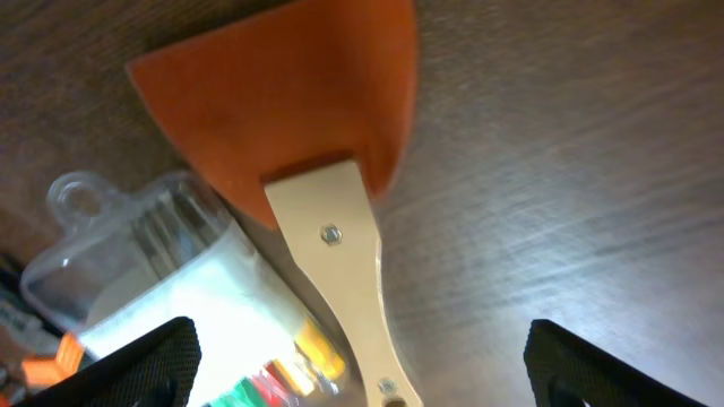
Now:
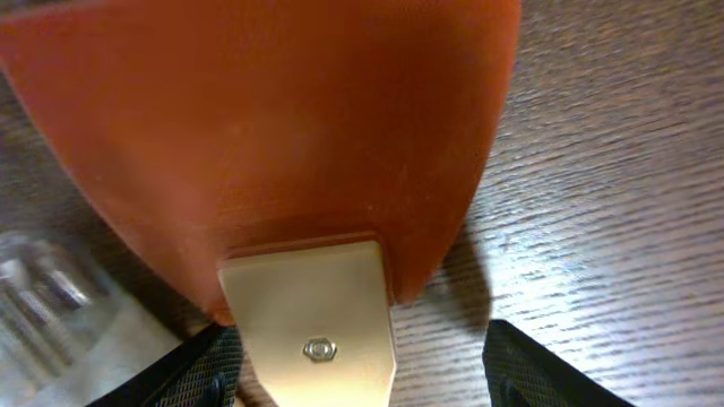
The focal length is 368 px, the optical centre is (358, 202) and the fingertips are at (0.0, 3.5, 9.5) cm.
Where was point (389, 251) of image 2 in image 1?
[362, 167]
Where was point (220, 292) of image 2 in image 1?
[269, 207]
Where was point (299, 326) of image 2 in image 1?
[315, 219]
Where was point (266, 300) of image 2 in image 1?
[291, 203]
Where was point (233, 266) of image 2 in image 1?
[269, 185]
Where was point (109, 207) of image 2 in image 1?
[195, 156]
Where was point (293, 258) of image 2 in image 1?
[303, 174]
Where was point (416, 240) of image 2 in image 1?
[378, 154]
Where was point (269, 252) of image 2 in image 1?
[292, 174]
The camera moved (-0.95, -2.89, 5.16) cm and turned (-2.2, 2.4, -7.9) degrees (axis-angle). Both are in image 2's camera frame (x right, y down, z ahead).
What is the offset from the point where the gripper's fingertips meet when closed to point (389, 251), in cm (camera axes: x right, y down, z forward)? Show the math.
Match in image 1: (362, 167)
Lens distortion: small
Without the rotation = (362, 167) rotated by (2.2, -2.4, 7.9) degrees = (352, 153)
Shift in y = 153 − 251 = -98 px
Pixels from centre = 153 − 202 = -49 px
Depth = (focal length × move down − pixels from centre × move ahead) ÷ shift = (368 × (-2.89) − (-49) × 5.16) ÷ (-98) = (-1063.52 − (-252.84)) ÷ (-98) = -810.68 ÷ (-98) = 8.3 cm
Right of the camera = (x − centre x) × depth ÷ focal length = (389 − 358) × 8.3 ÷ 368 = 0.7 cm
Down from the camera = (y − centre y) × depth ÷ focal length = (251 − 202) × 8.3 ÷ 368 = 1.1 cm
From the fingertips = (right, down, depth) − fingertips = (0.7, 1.1, 8.3) − (0.0, 3.5, 9.5) = (0.7, -2.4, -1.2) cm
Between the fingers? no
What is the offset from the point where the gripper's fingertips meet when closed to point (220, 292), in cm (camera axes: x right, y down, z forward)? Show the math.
Match in image 1: (269, 207)
Lens distortion: small
Without the rotation = (269, 207) rotated by (2.2, -2.4, 7.9) degrees = (254, 179)
Shift in y = 179 − 292 = -113 px
Pixels from centre = 179 − 202 = -23 px
Depth = (focal length × move down − pixels from centre × move ahead) ÷ shift = (368 × (-2.89) − (-23) × 5.16) ÷ (-113) = (-1063.52 − (-118.68)) ÷ (-113) = -944.84 ÷ (-113) = 8.4 cm
Right of the camera = (x − centre x) × depth ÷ focal length = (220 − 358) × 8.4 ÷ 368 = -3.1 cm
Down from the camera = (y − centre y) × depth ÷ focal length = (292 − 202) × 8.4 ÷ 368 = 2.1 cm
From the fingertips = (right, down, depth) − fingertips = (-3.1, 2.1, 8.4) − (0.0, 3.5, 9.5) = (-3.1, -1.4, -1.1) cm
Between the fingers? maybe
